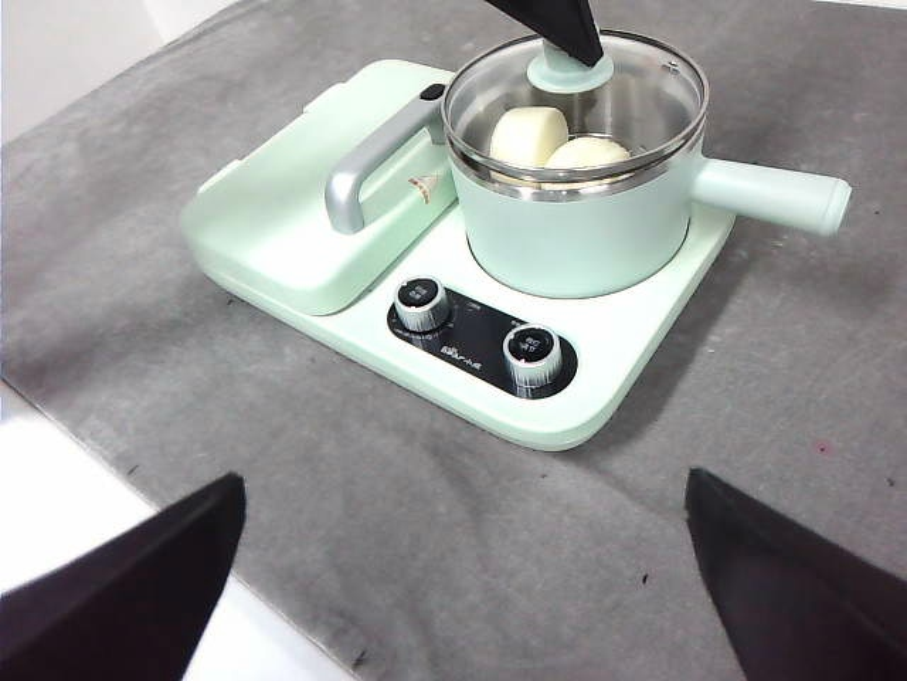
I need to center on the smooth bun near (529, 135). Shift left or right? right
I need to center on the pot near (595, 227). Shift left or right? right
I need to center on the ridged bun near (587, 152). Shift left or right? right
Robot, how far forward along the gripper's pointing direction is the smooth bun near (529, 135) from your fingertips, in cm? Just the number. 31.8
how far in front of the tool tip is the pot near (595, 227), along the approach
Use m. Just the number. 0.255
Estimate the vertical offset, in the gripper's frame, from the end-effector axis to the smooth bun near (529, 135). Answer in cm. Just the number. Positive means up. 4.5
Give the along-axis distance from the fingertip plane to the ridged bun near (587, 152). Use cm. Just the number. 30.4
